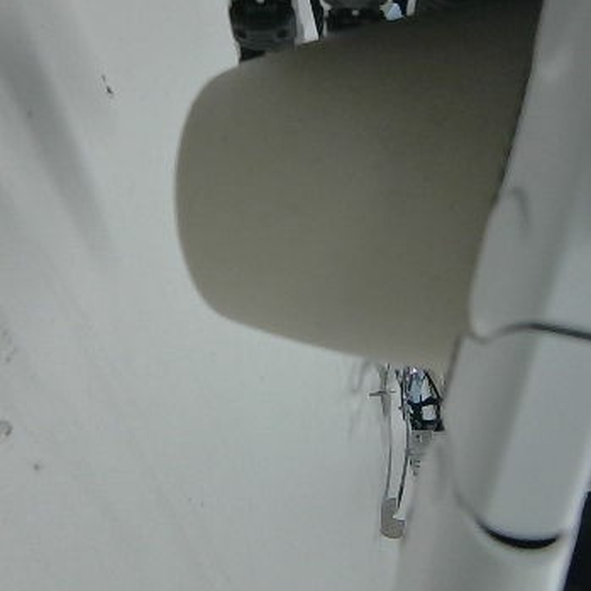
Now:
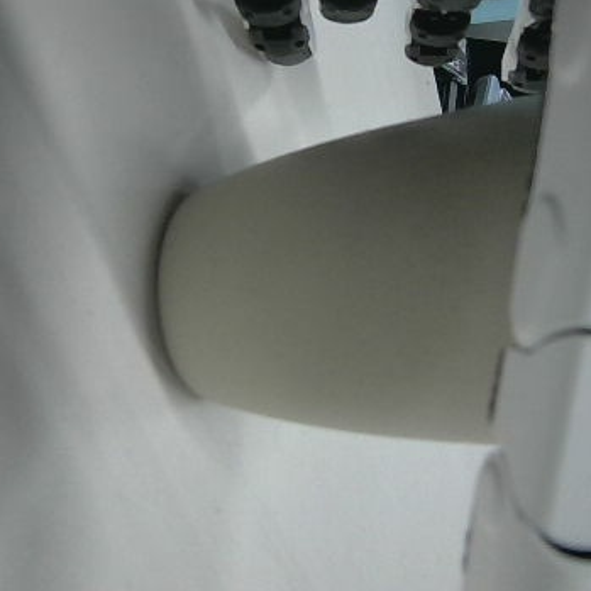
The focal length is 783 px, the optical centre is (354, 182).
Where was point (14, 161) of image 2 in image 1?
out of view
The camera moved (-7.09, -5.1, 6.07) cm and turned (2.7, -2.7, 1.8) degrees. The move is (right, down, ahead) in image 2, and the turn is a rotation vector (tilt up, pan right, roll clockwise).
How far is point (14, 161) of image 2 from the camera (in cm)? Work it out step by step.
Same point in image 1: out of view, so can't triangulate
Depth ≈ 13.9 cm
